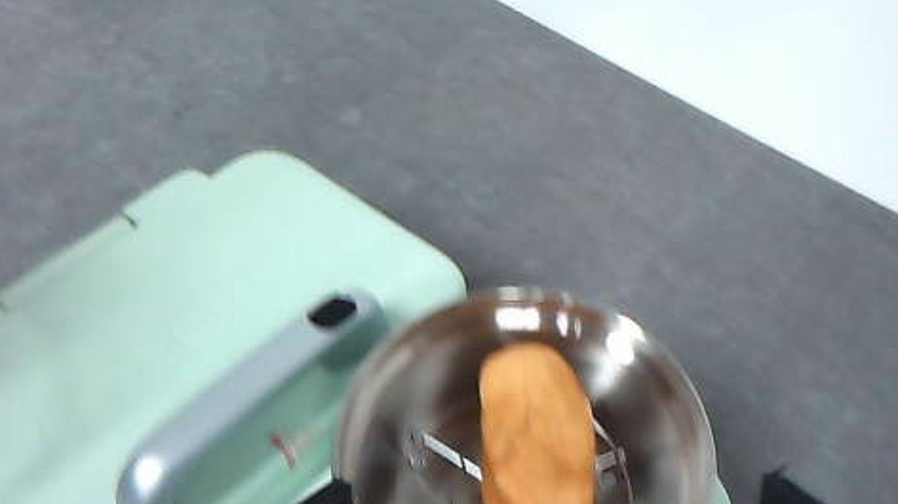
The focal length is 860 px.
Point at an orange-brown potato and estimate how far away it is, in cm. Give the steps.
Position in the image: (535, 425)
Endpoints: (483, 446), (595, 444)
Size in the image = sqrt((595 - 483)**2 + (446 - 444)**2) = 112 px
Actual size ~ 4.6 cm
Distance = focal length * actual size / size in the image = 860 * 4.6 / 112 = 35.3 cm
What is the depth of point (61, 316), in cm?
41.7
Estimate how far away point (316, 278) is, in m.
0.45
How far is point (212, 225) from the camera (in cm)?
46.1
